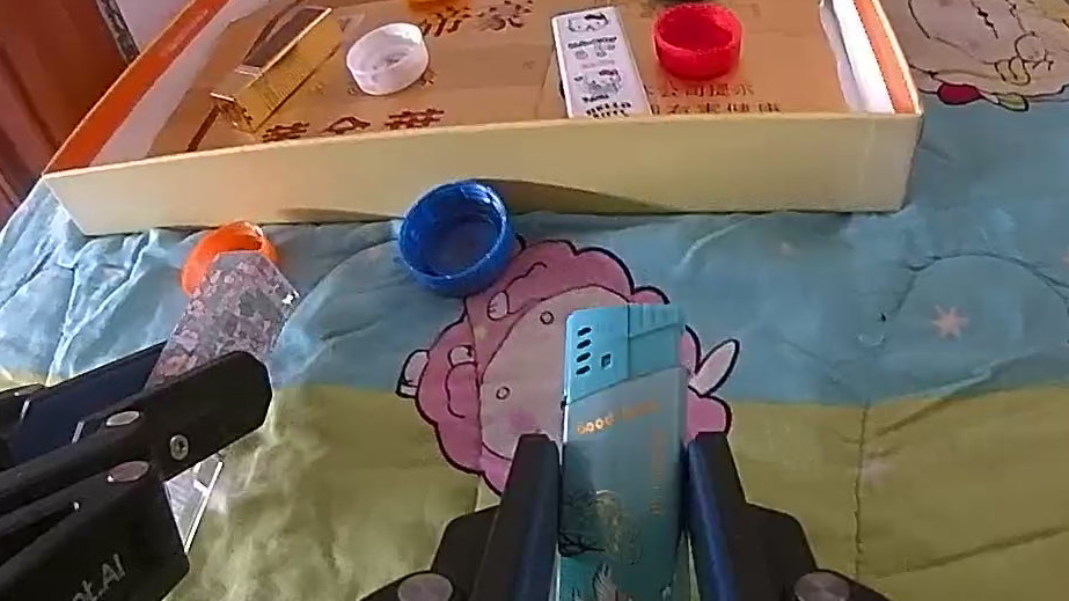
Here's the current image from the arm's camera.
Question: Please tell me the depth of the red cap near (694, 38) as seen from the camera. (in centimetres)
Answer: approx. 24.5cm

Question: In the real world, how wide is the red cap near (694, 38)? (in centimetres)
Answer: approx. 3.0cm

